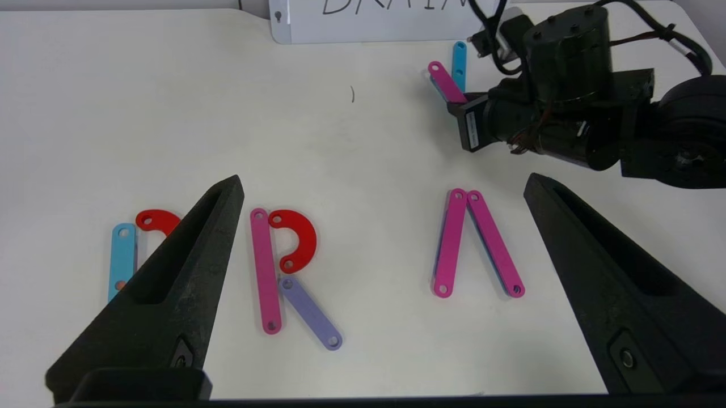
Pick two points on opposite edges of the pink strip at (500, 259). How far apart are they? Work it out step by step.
Physical span ≈ 13.1 cm
Opposite edges: (470, 191), (518, 297)
Span in the image = √((518 - 470)² + (297 - 191)²) = 116 px
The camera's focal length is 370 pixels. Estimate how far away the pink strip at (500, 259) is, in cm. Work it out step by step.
Distance from the camera = focal length × physical span / span in the image = 370 × 13.1 / 116 = 41.8 cm
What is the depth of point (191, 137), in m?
0.42
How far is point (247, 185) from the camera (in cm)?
41.1
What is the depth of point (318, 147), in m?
0.45
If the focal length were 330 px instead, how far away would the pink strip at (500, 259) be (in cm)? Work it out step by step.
Distance from the camera = focal length × physical span / span in the image = 330 × 13.1 / 116 = 37.3 cm
